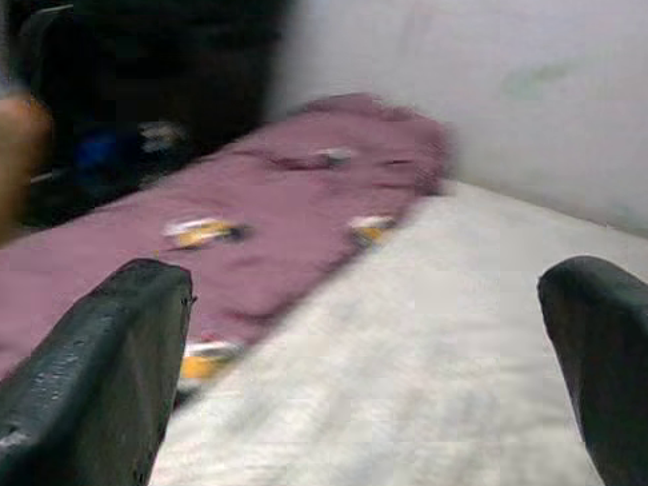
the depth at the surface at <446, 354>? about 74.0 cm
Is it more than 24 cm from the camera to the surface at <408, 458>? yes
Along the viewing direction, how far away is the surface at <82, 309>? about 7.4 cm
